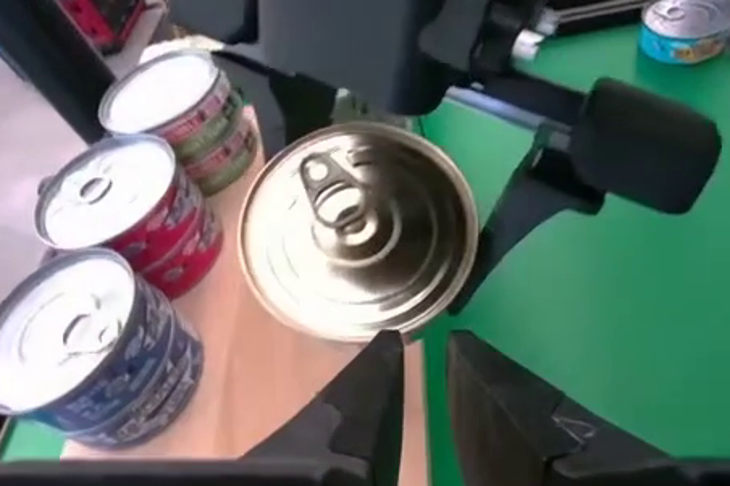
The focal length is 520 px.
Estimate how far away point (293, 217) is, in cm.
18.7
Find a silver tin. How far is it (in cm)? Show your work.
Location: (109, 189)
Opposite edges: (36, 225), (173, 157)
Size in pixels = √((173 − 36)² + (225 − 157)²) = 153 px
Physical size ≈ 8.4 cm
Distance = focal length × physical size / size in pixels = 520 × 8.4 / 153 = 28.5 cm
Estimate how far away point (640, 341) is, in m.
0.383
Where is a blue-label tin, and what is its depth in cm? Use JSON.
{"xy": [84, 333], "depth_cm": 23.8}
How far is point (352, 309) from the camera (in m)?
0.175
